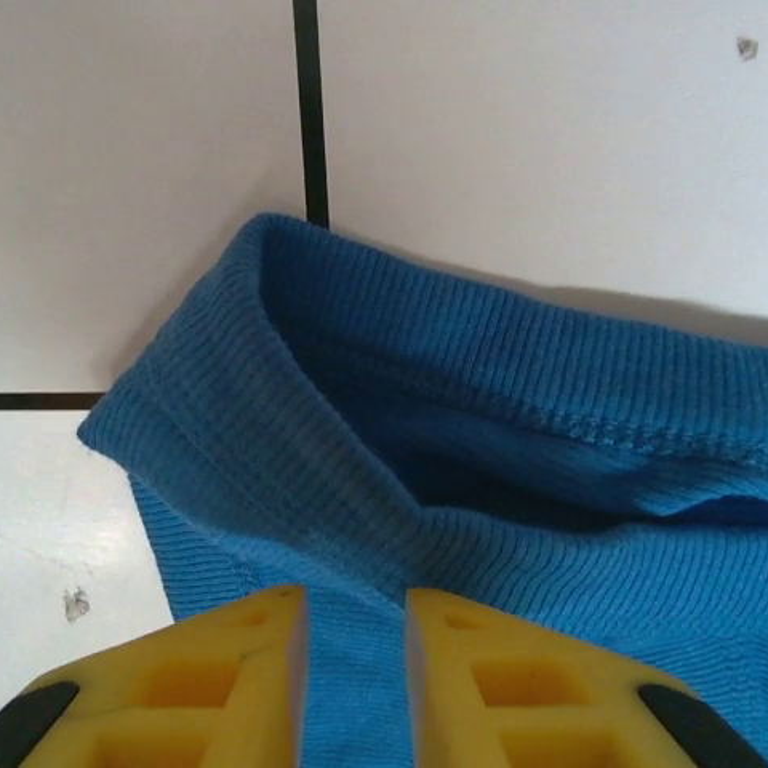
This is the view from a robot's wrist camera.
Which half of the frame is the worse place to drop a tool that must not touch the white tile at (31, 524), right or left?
left
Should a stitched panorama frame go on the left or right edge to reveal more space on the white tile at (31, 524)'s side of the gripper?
left
